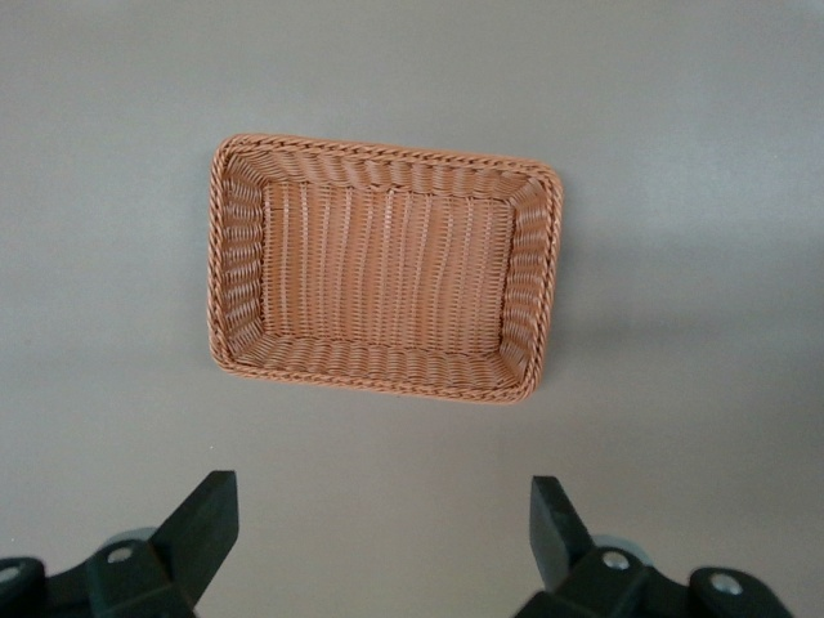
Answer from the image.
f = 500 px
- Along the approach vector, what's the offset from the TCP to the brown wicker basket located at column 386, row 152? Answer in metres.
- Something like 0.333 metres.
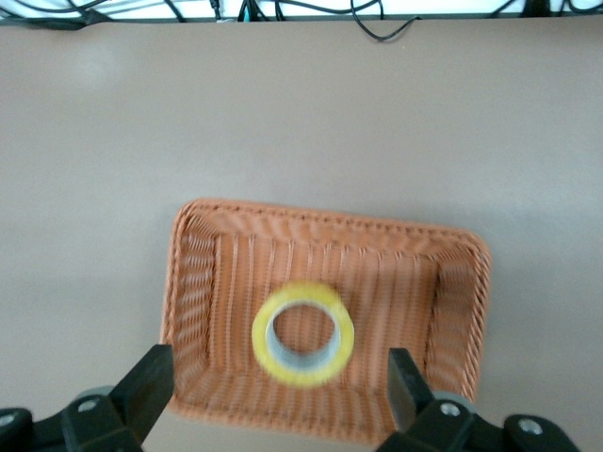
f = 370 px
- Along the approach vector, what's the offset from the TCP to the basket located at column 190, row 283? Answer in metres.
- Something like 0.257 metres.
